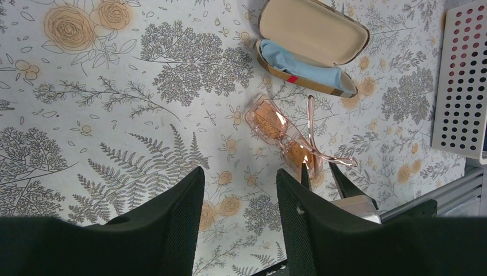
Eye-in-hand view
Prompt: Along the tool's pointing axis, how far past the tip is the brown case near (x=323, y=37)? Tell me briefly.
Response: 9.3 inches from the fingertips.

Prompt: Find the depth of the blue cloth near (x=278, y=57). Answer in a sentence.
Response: I'd say 11.5 inches.

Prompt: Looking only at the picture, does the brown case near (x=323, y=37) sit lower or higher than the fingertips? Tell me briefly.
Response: The brown case near (x=323, y=37) is higher in the picture.

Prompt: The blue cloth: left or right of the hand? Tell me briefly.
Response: right

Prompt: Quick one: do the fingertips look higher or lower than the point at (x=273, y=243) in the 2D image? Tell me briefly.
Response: In the 2D image, the fingertips appear higher than the point at (x=273, y=243).

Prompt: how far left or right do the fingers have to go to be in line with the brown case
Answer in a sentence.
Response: That's 4.2 inches to the right.

